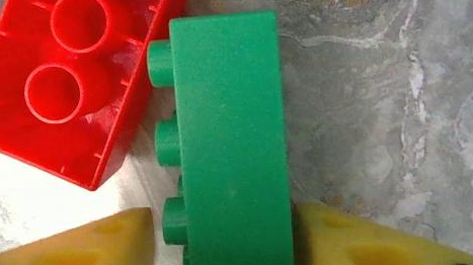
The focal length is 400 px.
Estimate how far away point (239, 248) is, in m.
0.071
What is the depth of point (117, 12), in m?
0.084
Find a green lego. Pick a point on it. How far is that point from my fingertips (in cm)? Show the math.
Where the fingertips would meet: pixel (223, 224), depth ≈ 9.3 cm
Green lego: pixel (225, 138), depth ≈ 7.1 cm
Forward = object depth − fingertip depth = 7.1 − 9.3 = -2.2 cm
Right of the fingertips ≈ 0.0 cm
Down from the fingertips ≈ -2.4 cm
Straight-line distance = √(forward² + right² + down²) = √((-2.2)² + 0.0² + (-2.4)²) = 3.3 cm
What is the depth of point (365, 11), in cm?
9.9
